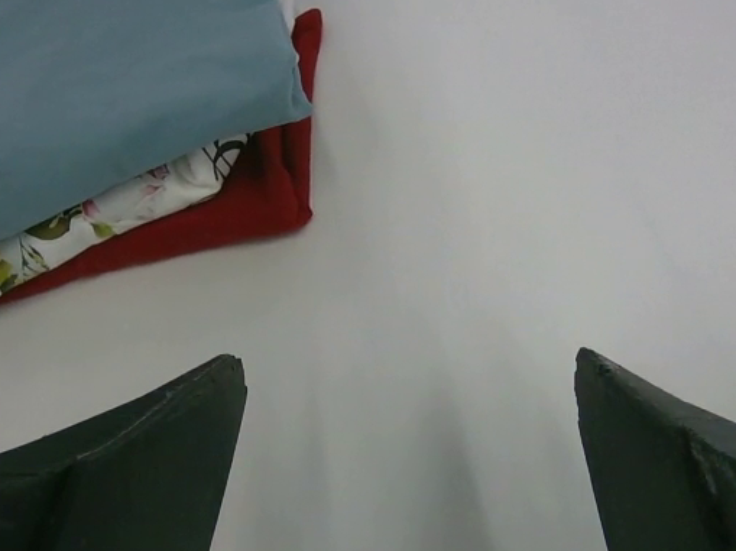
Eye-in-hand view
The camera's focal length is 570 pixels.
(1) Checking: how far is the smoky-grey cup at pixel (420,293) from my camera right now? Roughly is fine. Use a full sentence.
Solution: This image doesn't seem to have a smoky-grey cup in it.
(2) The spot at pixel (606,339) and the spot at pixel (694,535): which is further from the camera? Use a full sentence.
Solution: Of the spot at pixel (606,339) and the spot at pixel (694,535), the more distant from the viewpoint is the spot at pixel (606,339).
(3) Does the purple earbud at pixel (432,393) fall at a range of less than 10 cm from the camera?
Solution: I don't see any purple earbud in this image.
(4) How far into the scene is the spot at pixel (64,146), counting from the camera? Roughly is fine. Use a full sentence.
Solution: The distance between the lens and the spot at pixel (64,146) is 27 cm.
